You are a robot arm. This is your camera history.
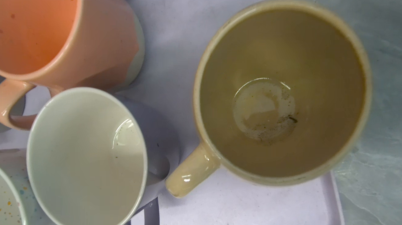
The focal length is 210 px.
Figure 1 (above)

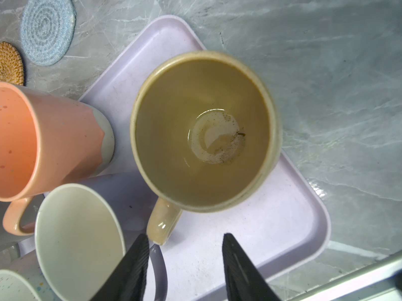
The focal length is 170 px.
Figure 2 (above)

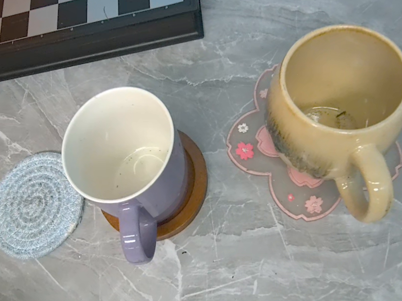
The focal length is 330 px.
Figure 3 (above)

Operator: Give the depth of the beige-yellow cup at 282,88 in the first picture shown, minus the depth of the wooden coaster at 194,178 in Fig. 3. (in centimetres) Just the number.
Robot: -13.6
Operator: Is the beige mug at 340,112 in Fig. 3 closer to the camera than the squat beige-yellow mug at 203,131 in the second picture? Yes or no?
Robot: no
